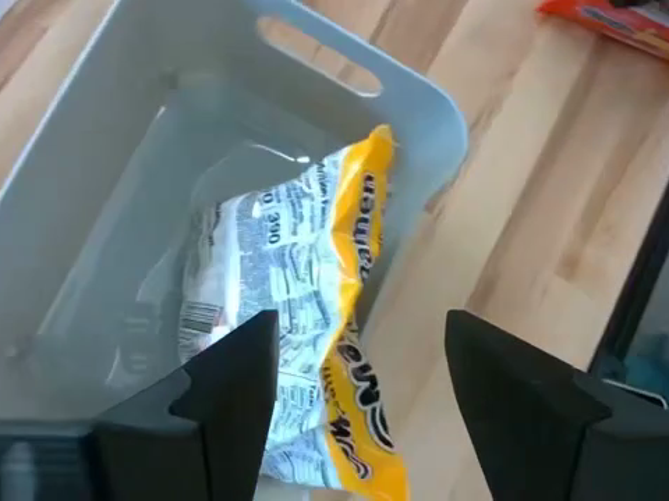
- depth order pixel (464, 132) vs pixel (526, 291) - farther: pixel (526, 291)
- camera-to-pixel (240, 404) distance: 0.071 metres
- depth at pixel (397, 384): 0.252 metres
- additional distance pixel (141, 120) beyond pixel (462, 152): 0.044 metres
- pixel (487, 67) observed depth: 0.280 metres
